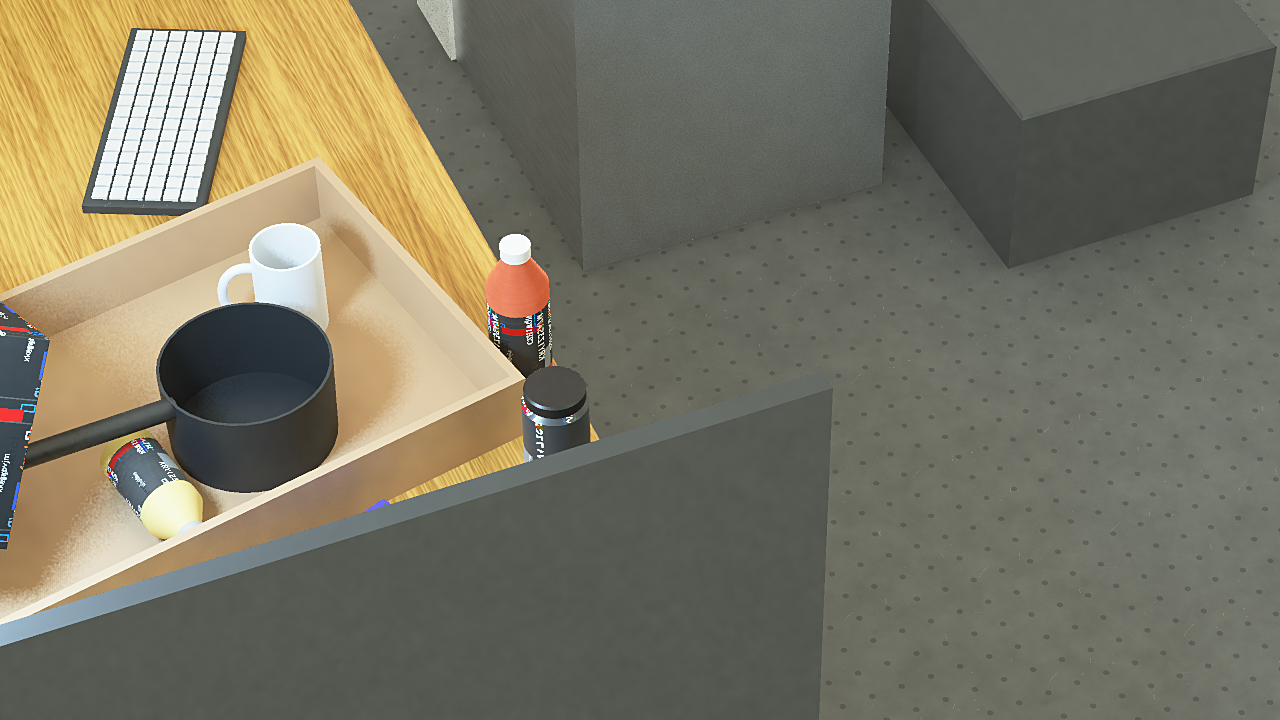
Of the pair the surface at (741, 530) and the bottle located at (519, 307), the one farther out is the bottle located at (519, 307).
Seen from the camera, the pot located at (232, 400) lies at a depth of 3.09 metres.
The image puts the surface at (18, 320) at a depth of 2.82 metres.
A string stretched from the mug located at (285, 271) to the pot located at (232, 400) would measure 0.14 metres.
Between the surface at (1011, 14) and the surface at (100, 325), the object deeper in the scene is the surface at (1011, 14).
